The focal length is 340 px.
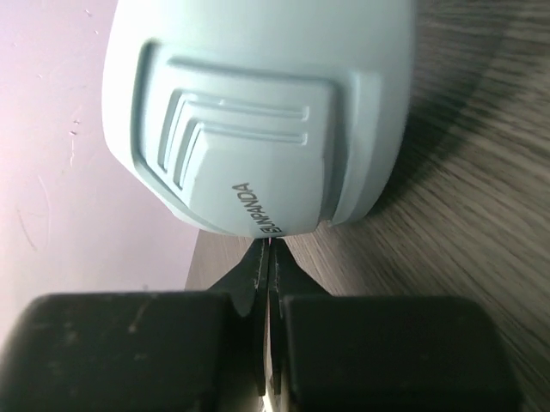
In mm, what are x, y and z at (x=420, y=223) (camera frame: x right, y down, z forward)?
(42, 5, 99)

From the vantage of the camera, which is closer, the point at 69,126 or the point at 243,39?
the point at 243,39

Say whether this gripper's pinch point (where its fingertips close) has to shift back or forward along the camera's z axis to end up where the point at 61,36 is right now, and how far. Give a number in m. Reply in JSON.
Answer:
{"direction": "forward", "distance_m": 0.187}

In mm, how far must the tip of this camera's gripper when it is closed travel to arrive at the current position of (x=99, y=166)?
347

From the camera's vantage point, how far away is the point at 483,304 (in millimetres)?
78

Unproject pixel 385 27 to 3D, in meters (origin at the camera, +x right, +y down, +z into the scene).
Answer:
(0.022, -0.036, 0.067)

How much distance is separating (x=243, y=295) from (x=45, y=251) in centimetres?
48.4

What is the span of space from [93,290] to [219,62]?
0.540 m

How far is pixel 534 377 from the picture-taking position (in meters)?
0.067

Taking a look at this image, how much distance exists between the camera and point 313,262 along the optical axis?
6.09 inches

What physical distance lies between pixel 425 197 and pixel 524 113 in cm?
3.2

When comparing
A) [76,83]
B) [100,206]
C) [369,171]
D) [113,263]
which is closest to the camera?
[369,171]

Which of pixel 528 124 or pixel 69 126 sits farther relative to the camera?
pixel 69 126

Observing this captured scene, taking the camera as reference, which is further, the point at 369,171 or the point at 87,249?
the point at 87,249

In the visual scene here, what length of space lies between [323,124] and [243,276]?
49 millimetres

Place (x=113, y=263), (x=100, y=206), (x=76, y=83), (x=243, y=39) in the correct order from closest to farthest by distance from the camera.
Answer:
(x=243, y=39)
(x=76, y=83)
(x=100, y=206)
(x=113, y=263)

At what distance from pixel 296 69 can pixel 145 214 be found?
0.436 metres

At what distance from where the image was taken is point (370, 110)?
0.076m

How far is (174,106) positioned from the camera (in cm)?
7.6

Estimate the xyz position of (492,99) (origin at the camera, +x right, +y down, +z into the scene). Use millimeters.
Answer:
(53, -26, 82)

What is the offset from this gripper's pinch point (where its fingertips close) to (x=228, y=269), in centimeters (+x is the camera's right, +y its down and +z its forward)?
(-3.9, 3.7, 14.1)

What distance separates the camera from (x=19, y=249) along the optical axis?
445mm

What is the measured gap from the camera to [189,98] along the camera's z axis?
74 mm

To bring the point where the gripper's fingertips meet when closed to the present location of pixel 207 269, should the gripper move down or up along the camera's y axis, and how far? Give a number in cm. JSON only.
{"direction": "down", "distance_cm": 5.2}

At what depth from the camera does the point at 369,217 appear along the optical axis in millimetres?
121

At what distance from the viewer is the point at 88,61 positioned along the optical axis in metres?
0.353

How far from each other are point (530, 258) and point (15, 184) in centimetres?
49.5
